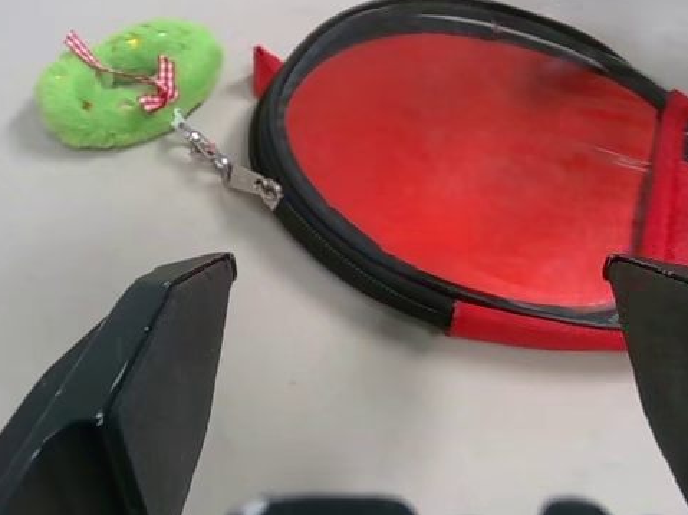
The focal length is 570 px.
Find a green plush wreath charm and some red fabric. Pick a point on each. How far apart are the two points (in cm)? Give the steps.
Green plush wreath charm: pixel (94, 108), depth ~ 21.6 cm
Red fabric: pixel (486, 158), depth ~ 22.1 cm
Gap in the image plane ~ 15.2 cm
Depth gap = 22.1 - 21.6 = 0.5 cm
Total distance = sqrt(gap in the image plane**2 + depth gap**2) = sqrt(15.2**2 + 0.5**2) = 15.2 cm
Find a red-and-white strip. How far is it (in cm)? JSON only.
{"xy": [167, 92], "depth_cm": 22.1}
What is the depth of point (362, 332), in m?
0.184
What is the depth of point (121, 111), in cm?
21.5
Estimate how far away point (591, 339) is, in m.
0.171
